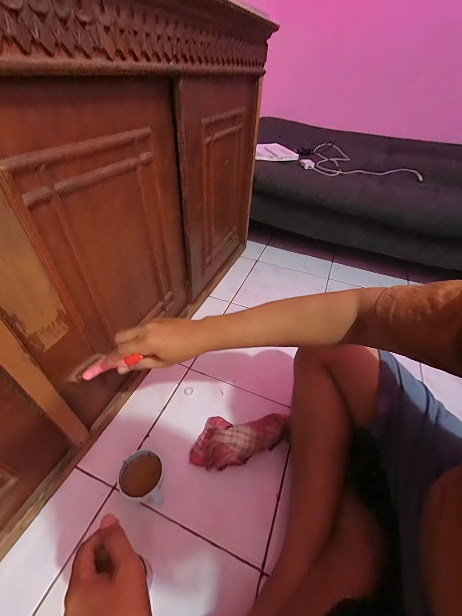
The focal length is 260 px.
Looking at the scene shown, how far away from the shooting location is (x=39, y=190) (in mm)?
324

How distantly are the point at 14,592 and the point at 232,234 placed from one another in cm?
98.6

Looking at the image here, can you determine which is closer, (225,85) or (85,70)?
(85,70)

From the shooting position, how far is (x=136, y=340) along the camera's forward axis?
1.185 feet

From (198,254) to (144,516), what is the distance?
0.615 meters

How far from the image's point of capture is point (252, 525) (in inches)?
18.86

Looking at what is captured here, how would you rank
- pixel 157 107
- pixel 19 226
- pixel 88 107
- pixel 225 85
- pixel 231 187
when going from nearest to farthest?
1. pixel 19 226
2. pixel 88 107
3. pixel 157 107
4. pixel 225 85
5. pixel 231 187

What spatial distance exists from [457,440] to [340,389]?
0.188 metres

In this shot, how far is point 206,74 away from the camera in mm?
561

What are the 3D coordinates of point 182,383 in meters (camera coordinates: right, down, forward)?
(-0.124, 0.193, 0.671)

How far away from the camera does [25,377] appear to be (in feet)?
1.187

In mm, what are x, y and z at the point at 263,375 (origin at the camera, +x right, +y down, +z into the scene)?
(86, 175, 683)

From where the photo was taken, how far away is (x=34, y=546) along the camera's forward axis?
1.589 feet

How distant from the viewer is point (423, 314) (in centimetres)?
29.6

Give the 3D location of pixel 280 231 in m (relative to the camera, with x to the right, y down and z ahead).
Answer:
(0.206, -0.320, 1.095)

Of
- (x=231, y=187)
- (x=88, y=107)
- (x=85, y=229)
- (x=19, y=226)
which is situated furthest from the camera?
(x=231, y=187)

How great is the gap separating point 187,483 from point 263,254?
2.924 feet

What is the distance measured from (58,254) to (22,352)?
141mm

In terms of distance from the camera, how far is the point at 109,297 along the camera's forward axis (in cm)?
49.5

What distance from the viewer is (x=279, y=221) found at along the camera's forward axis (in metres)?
1.045

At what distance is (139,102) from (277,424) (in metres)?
0.634

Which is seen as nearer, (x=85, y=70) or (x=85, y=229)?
(x=85, y=70)

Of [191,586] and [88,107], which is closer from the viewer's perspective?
[88,107]
